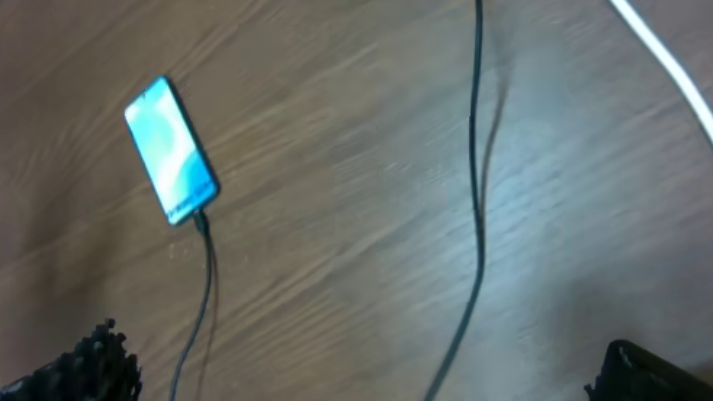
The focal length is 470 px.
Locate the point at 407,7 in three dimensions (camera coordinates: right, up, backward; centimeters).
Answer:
(4.7, 17.6, -42.6)

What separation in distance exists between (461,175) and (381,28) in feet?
0.519

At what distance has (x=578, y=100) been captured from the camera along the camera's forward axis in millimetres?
364

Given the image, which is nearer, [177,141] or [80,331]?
[177,141]

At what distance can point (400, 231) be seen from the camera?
42.1cm

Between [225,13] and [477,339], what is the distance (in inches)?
16.46

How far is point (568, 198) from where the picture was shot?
1.197 feet

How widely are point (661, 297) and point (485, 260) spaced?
5.07 inches

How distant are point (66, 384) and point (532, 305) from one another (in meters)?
0.354

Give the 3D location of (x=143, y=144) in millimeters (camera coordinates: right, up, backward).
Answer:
(-242, 64, -541)

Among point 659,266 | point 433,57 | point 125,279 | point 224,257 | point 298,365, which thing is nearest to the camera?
point 659,266

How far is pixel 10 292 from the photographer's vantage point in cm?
64.4

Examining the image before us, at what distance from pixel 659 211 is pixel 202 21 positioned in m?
0.484

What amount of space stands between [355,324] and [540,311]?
163mm

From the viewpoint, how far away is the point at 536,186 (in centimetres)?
37.5

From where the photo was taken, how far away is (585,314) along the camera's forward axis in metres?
0.356

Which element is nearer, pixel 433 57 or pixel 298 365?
pixel 433 57

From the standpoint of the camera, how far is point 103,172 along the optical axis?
0.580 metres

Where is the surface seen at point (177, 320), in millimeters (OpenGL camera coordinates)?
(-194, -130, -522)

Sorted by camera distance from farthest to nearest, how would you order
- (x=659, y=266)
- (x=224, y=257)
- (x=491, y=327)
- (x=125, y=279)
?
(x=125, y=279) > (x=224, y=257) > (x=491, y=327) > (x=659, y=266)

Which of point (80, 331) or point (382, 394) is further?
point (80, 331)

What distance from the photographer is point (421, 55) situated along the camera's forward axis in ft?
1.375

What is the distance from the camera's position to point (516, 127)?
1.257 feet
